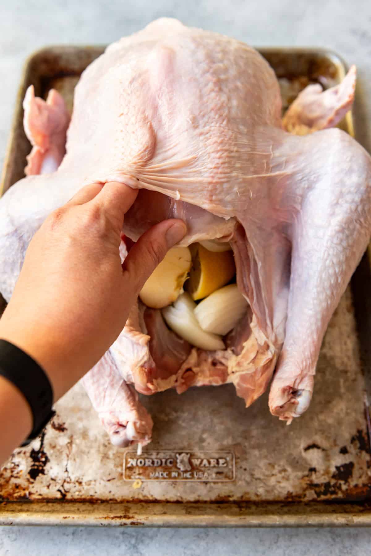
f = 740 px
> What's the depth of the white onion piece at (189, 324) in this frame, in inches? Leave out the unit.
23.0
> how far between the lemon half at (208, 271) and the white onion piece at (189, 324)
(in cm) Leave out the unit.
4.6
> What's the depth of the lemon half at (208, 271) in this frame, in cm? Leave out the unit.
57.5
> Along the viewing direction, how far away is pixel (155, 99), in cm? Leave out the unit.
53.3
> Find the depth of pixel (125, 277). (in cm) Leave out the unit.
46.3
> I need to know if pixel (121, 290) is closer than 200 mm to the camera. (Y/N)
N
